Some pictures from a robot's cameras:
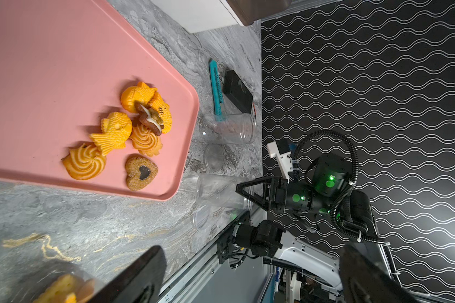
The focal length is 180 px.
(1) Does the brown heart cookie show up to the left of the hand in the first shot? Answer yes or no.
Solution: Yes.
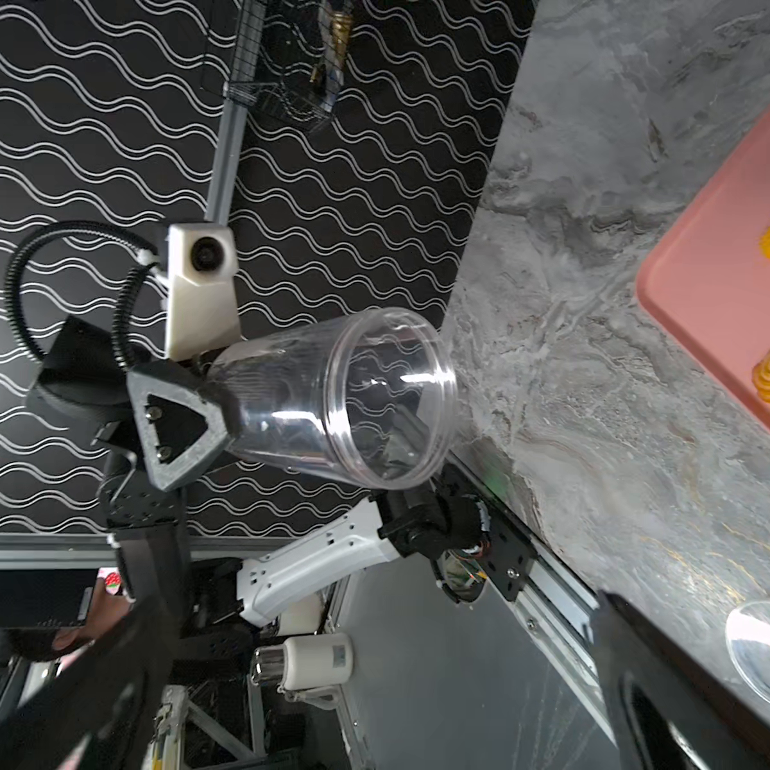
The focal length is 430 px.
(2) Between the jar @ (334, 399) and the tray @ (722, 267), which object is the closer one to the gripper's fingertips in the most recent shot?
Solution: jar
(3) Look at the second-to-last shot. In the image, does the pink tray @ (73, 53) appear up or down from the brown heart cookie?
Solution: up
